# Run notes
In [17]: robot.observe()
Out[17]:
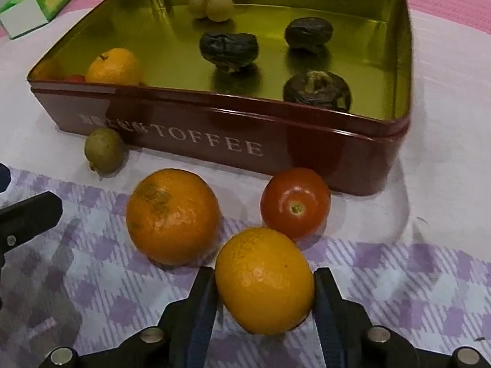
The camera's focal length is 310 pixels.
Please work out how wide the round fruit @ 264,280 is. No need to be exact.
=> 3 centimetres
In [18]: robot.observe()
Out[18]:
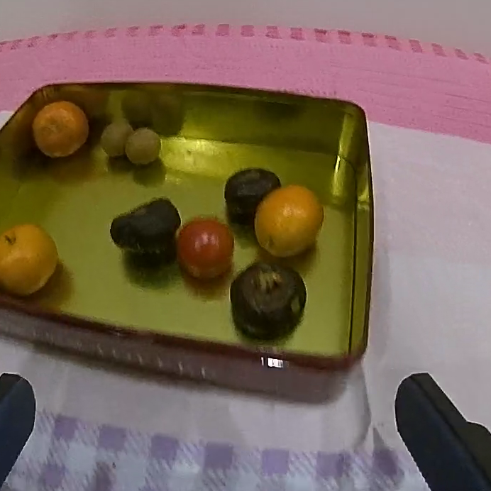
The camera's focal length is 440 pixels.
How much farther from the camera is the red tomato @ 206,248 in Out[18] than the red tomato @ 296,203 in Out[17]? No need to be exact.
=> 11 centimetres
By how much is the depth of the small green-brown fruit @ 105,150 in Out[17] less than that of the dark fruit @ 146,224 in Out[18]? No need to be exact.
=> 7 centimetres
